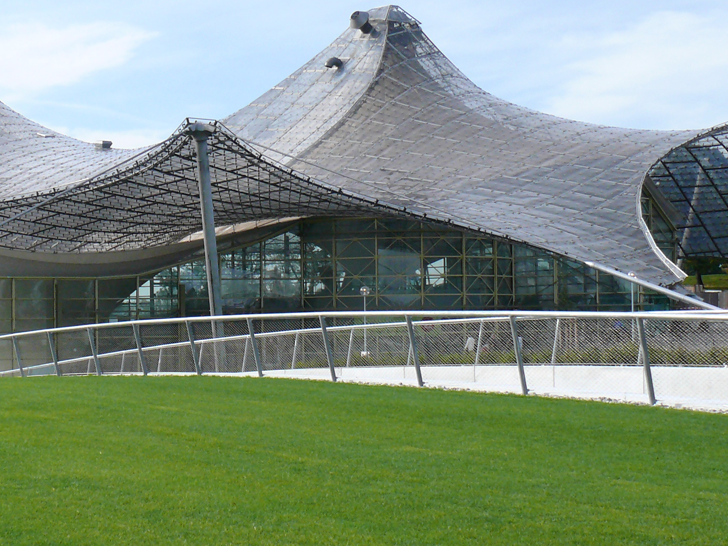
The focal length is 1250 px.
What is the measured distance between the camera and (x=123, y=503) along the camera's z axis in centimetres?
700

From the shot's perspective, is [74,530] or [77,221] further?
[77,221]

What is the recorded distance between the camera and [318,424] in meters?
10.9

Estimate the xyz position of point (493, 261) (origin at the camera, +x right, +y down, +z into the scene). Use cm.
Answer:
(435, -40, 4330)

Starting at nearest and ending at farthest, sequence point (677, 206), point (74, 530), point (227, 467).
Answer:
point (74, 530), point (227, 467), point (677, 206)

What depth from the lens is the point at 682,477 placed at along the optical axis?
8.10 m

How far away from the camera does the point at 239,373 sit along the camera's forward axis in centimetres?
1781

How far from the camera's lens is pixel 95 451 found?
356 inches

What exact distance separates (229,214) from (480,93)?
33.3 feet

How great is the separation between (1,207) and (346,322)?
1253 centimetres

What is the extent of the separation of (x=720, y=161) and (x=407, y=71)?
43.0 feet

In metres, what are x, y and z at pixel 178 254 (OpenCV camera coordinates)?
(-6.93, -0.68, 46.17)

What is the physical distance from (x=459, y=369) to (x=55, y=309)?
31.6m

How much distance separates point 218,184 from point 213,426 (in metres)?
27.2

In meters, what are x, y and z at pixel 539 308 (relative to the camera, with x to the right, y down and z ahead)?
(5.92, 1.17, 43.72)

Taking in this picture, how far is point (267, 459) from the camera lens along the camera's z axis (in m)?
8.76

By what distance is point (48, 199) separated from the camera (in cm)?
3612

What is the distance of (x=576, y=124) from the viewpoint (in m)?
43.8

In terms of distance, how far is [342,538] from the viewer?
6212 millimetres

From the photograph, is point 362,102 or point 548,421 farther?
point 362,102

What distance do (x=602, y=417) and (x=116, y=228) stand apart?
116 ft

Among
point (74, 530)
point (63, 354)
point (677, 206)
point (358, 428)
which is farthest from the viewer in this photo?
point (677, 206)

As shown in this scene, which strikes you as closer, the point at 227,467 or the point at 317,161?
the point at 227,467
